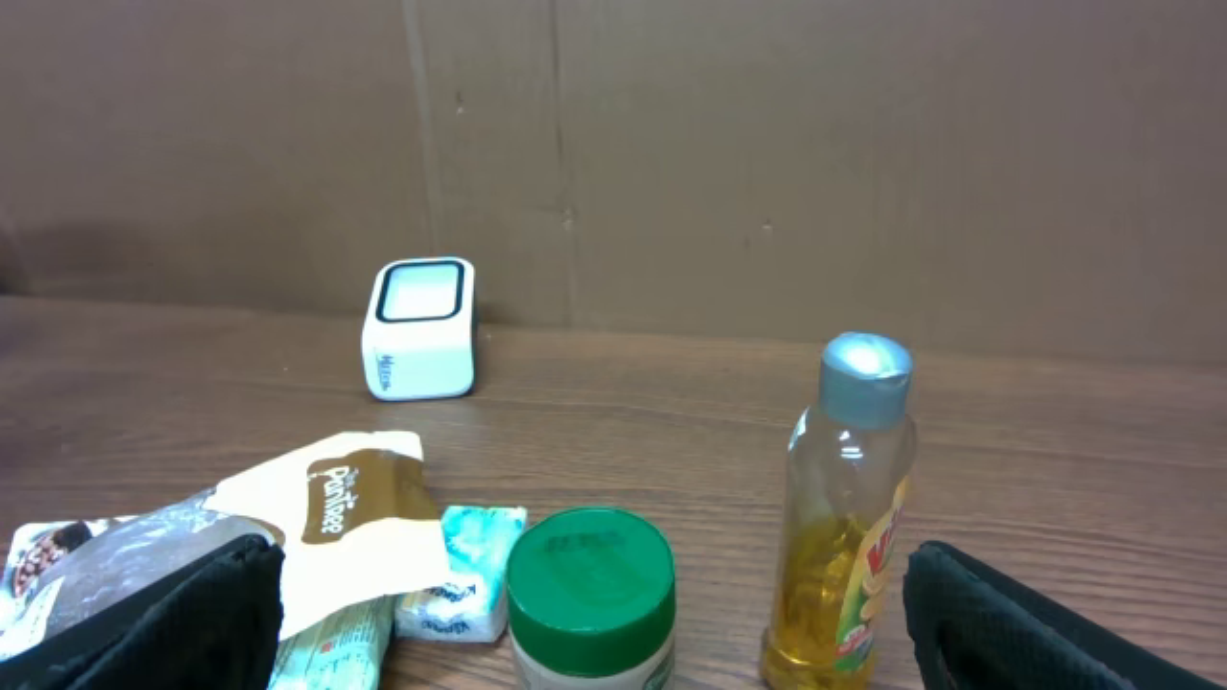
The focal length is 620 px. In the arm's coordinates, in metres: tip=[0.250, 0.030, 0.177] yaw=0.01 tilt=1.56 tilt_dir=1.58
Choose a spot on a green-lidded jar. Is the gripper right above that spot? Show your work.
Green-lidded jar: pixel (589, 564)
Where the gripper would land: below the picture
Error right in the picture ≈ -0.010 m
Error up in the picture ≈ 0.106 m
Picture right, in the arm's axes = (cos(yaw), sin(yaw)) = (cos(0.01), sin(0.01)) = (1.000, 0.010)
Picture up, in the arm's axes = (-sin(yaw), cos(yaw)) = (-0.010, 1.000)
Move = error right × picture right + error up × picture up = -0.010 × (1.000, 0.010) + 0.106 × (-0.010, 1.000) = (-0.011, 0.106) m
Target = tip + move = (0.250, 0.030) + (-0.011, 0.106) = (0.239, 0.136) m
Length of the move = √((-0.011)² + 0.106²) = 0.107 m
Lined up (within 0.02 m)? 0.107 ≥ 0.02, so no
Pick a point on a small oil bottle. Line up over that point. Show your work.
Small oil bottle: pixel (854, 434)
Where the gripper would land: below the picture
Error right in the picture ≈ 0.086 m
Error up in the picture ≈ 0.116 m
Picture right, in the arm's axes = (cos(yaw), sin(yaw)) = (cos(0.01), sin(0.01)) = (1.000, 0.010)
Picture up, in the arm's axes = (-sin(yaw), cos(yaw)) = (-0.010, 1.000)
Move = error right × picture right + error up × picture up = 0.086 × (1.000, 0.010) + 0.116 × (-0.010, 1.000) = (0.085, 0.117) m
Target = tip + move = (0.250, 0.030) + (0.085, 0.117) = (0.335, 0.147) m
Length of the move = √(0.085² + 0.117²) = 0.145 m
Already lined up (within 0.02 m)? 0.145 ≥ 0.02, so no
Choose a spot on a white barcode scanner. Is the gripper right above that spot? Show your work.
White barcode scanner: pixel (418, 332)
Where the gripper would land: below the picture
Error right in the picture ≈ -0.160 m
Error up in the picture ≈ 0.391 m
Picture right, in the arm's axes = (cos(yaw), sin(yaw)) = (cos(0.01), sin(0.01)) = (1.000, 0.010)
Picture up, in the arm's axes = (-sin(yaw), cos(yaw)) = (-0.010, 1.000)
Move = error right × picture right + error up × picture up = -0.160 × (1.000, 0.010) + 0.391 × (-0.010, 1.000) = (-0.164, 0.389) m
Target = tip + move = (0.250, 0.030) + (-0.164, 0.389) = (0.086, 0.419) m
Length of the move = √((-0.164)² + 0.389²) = 0.422 m
Lined up (within 0.02 m)? 0.422 ≥ 0.02, so no
